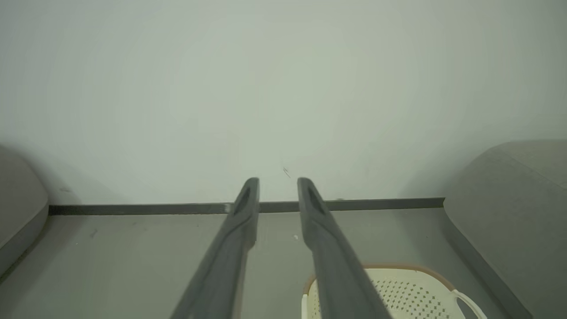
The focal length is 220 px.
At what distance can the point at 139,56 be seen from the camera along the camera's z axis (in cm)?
49.8

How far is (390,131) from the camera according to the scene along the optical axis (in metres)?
0.608

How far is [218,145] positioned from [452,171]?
744 millimetres

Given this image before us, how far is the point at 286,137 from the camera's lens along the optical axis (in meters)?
0.614

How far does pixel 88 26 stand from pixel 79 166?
425 millimetres

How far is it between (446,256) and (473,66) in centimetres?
51.6

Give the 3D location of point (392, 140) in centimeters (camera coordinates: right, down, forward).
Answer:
(31.9, -4.0, 62.3)

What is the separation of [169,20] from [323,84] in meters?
0.376

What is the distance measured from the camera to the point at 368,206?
0.753 m

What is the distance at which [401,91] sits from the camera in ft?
1.804

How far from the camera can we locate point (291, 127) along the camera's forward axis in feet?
1.966

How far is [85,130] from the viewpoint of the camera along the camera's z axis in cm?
59.1

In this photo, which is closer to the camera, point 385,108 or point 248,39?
point 248,39

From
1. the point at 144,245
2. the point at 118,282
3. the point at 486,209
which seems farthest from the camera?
the point at 144,245

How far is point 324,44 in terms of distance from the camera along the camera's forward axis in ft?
1.616

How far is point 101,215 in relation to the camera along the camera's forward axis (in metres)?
0.738

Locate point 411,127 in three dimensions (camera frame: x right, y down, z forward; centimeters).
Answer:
(36.4, -7.6, 60.3)

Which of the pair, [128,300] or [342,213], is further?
[342,213]

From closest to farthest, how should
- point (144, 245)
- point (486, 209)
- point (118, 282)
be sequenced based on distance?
1. point (486, 209)
2. point (118, 282)
3. point (144, 245)

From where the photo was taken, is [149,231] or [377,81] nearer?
[377,81]

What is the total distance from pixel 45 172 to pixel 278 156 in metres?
0.752

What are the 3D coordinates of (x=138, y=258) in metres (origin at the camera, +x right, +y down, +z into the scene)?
(-0.409, 0.296, 0.606)

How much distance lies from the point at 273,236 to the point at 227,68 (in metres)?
0.496
